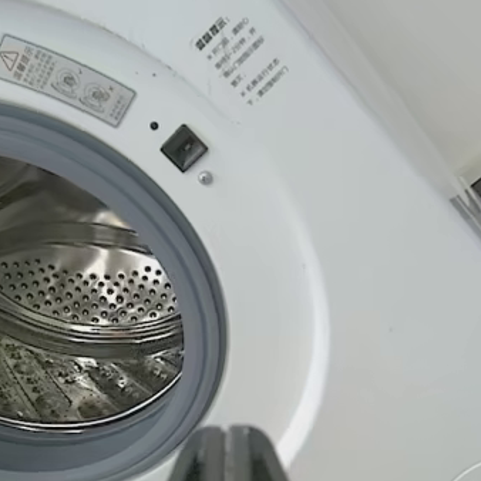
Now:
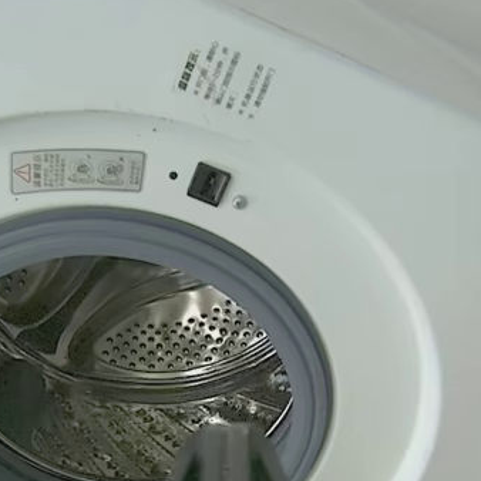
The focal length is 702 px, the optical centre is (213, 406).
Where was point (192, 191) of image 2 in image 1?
[166, 148]
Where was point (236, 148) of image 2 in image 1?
[224, 125]
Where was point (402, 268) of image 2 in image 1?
[324, 297]
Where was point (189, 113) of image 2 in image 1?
[195, 73]
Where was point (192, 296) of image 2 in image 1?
[102, 254]
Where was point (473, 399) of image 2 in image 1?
[338, 437]
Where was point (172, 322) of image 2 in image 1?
[73, 271]
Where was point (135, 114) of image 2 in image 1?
[144, 51]
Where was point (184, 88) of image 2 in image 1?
[200, 48]
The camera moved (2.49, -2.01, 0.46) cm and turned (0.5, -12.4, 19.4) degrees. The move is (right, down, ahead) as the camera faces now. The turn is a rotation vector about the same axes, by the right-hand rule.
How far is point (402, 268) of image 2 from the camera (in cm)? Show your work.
In image 1: (324, 297)
Lens distortion: small
With the camera's turn undone = (324, 297) rotated by (-0.5, 12.4, -19.4) degrees = (439, 239)
Shift in x = 439 - 402 = 37 px
Pixels from centre = 439 - 213 = 226 px
Depth = (focal length · move right - pixels from centre · move ahead) / shift = (702 · 2.49 - 226 · 0.46) / 37 = (1747.98 - 103.96) / 37 = 1644.02 / 37 = 44.4 cm
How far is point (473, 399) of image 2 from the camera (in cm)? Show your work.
In image 1: (338, 437)
Lens distortion: small
With the camera's turn undone = (338, 437) rotated by (-0.5, 12.4, -19.4) degrees = (505, 372)
Shift in x = 505 - 473 = 32 px
Pixels from centre = 505 - 213 = 292 px
Depth = (focal length · move right - pixels from centre · move ahead) / shift = (702 · 2.49 - 292 · 0.46) / 32 = (1747.98 - 134.32) / 32 = 1613.66 / 32 = 50.4 cm
